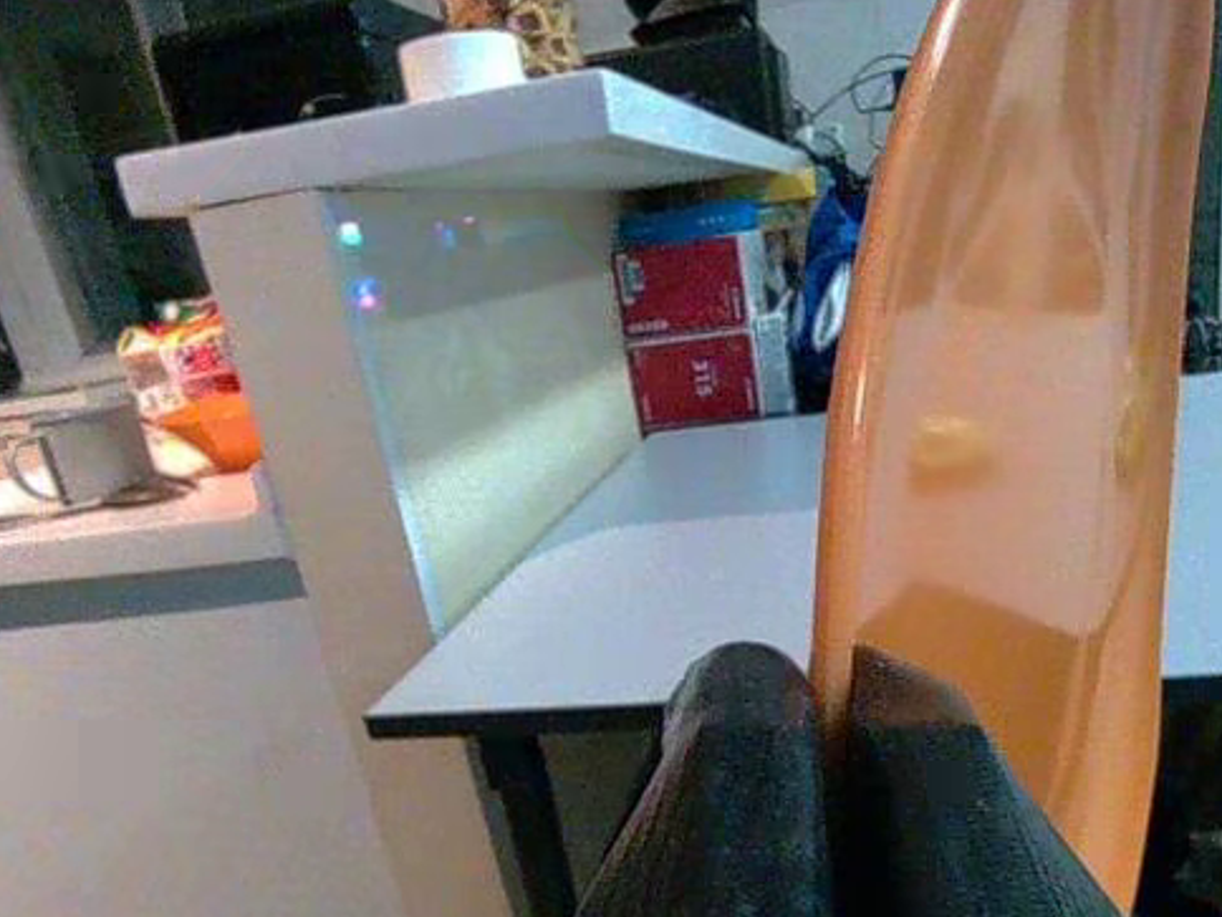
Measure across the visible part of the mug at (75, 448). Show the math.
Physical size ≈ 7.4 cm
Edges: (68, 412), (88, 503)
Size in pixels = √((88 − 68)² + (503 − 412)²) = 93 px
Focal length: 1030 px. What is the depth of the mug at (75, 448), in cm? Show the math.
Depth = focal length × physical size / size in pixels = 1030 × 7.4 / 93 = 82.0 cm
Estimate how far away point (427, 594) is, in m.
0.699
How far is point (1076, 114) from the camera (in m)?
0.145
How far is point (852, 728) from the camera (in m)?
0.081
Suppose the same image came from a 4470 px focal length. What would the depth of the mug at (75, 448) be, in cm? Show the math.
Depth = focal length × physical size / size in pixels = 4470 × 7.4 / 93 = 355.7 cm
